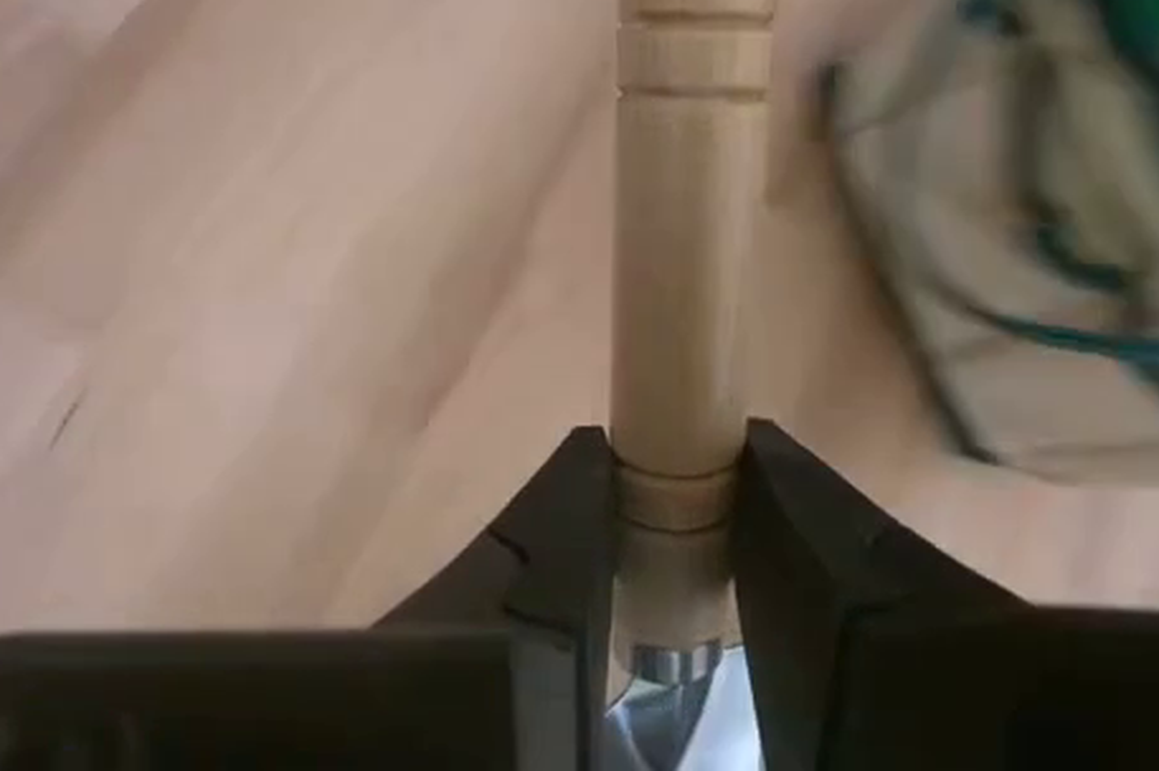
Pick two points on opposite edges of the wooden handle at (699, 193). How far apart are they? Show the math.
True size ≈ 1.5 cm
Opposite edges: (618, 192), (755, 194)
Size in the image = sqrt((755 - 618)^2 + (194 - 192)^2) = 137 px
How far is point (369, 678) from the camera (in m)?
0.034
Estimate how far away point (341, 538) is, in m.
0.238
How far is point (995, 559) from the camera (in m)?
0.314
